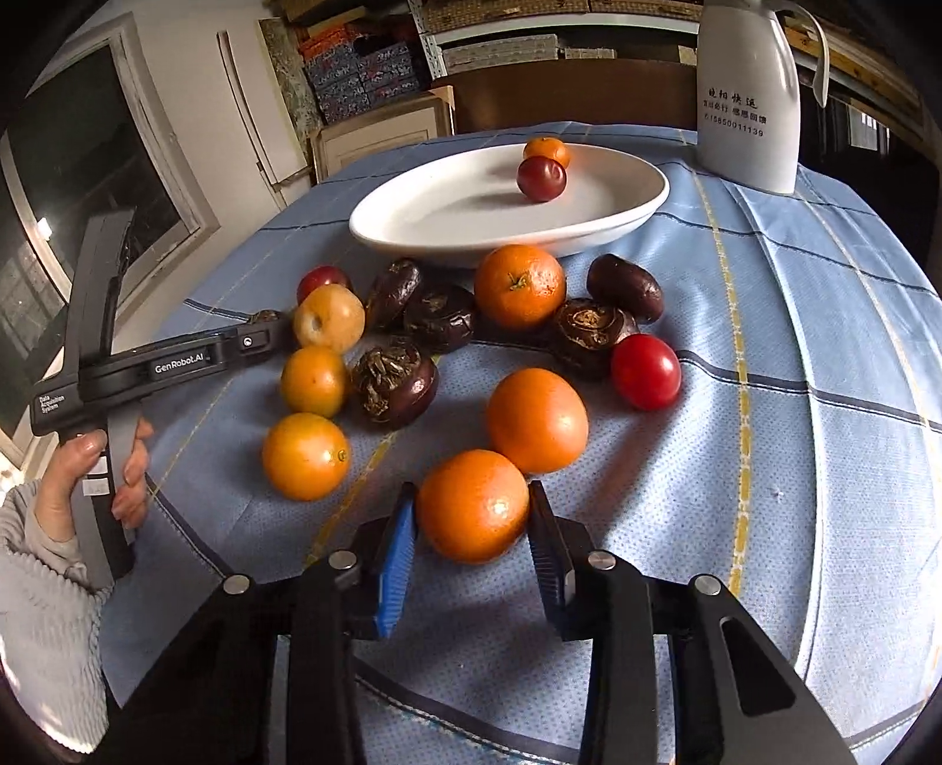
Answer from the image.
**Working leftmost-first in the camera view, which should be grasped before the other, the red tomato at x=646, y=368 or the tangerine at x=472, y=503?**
the tangerine

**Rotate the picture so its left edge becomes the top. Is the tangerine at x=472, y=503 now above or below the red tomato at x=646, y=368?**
above

